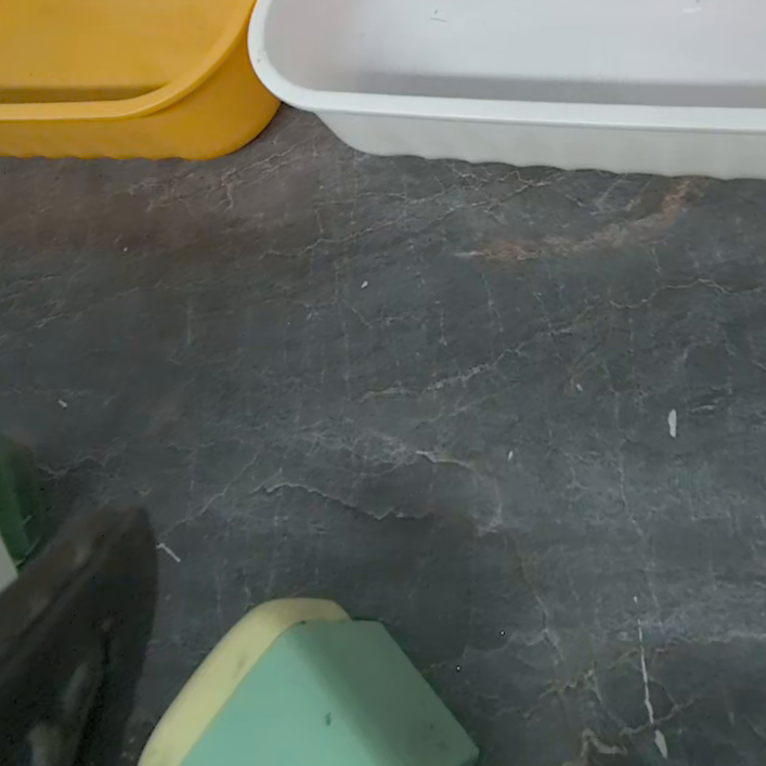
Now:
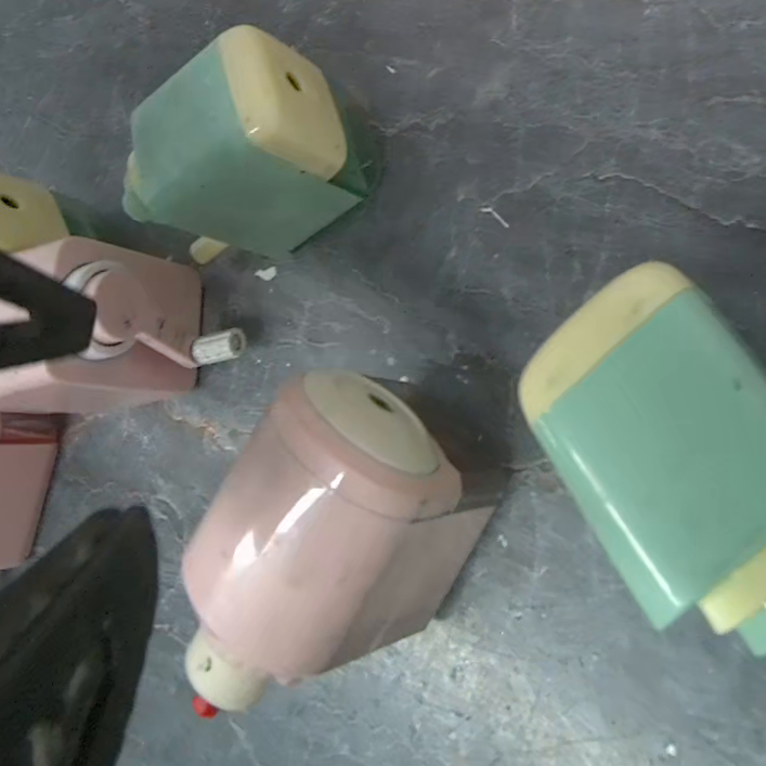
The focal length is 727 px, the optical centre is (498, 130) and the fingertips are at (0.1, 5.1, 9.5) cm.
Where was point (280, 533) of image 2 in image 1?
out of view
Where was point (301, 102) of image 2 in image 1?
out of view
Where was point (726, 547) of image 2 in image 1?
out of view
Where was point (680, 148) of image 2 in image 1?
[340, 448]
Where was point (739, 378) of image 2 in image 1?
[329, 713]
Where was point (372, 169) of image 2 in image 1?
[34, 523]
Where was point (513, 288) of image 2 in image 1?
[183, 632]
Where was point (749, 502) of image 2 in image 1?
out of view
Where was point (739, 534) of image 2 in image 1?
out of view
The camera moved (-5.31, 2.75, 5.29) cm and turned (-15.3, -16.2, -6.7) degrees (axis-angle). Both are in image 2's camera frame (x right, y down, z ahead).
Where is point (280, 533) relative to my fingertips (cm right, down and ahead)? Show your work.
In image 1: out of view, so can't triangulate
Depth by eye ≈ 19.4 cm
Right of the camera ≈ -5.8 cm
Down from the camera ≈ 10.0 cm
From the fingertips = (right, down, depth) − fingertips = (-5.8, 10.0, 19.4) − (0.1, 5.1, 9.5) = (-5.9, 4.9, 9.9) cm
Would the fingertips close on that exact spot? no
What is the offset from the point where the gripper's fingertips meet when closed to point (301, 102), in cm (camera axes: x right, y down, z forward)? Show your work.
In image 1: out of view, so can't triangulate
Depth by eye ≈ 28.1 cm
Right of the camera = (x − centre x) × depth / focal length = (301 − 498) × 28.1 / 727 = -7.6 cm
Down from the camera = (y − centre y) × depth / focal length = (102 − 130) × 28.1 / 727 = -1.1 cm
From the fingertips = (right, down, depth) − fingertips = (-7.6, -1.1, 28.1) − (0.1, 5.1, 9.5) = (-7.7, -6.2, 18.6) cm
Would the fingertips close on that exact spot? no
